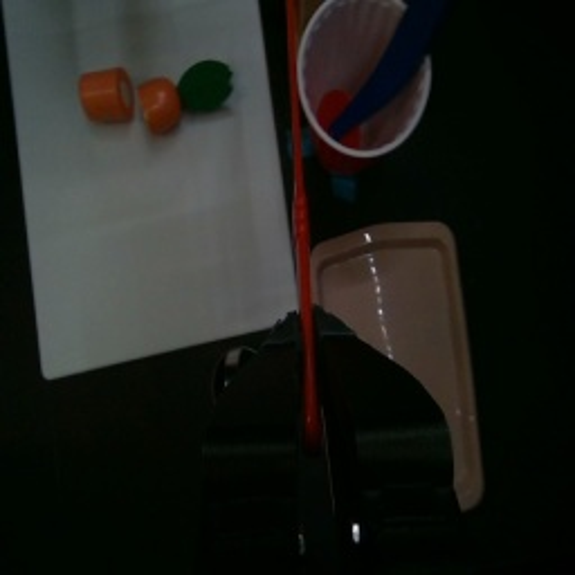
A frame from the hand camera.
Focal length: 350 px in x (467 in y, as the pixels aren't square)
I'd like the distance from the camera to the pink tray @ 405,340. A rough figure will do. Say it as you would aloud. Fourteen inches.
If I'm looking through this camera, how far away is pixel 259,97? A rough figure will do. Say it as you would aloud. Fifteen inches.
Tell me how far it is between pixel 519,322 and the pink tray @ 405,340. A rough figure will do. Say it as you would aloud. Five inches.
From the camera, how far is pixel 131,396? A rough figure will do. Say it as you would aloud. Fifteen inches.
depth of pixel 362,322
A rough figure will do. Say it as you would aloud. Fifteen inches.
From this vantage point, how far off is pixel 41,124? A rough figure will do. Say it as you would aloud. Fifteen inches.
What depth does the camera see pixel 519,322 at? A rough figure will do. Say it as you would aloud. Fourteen inches.
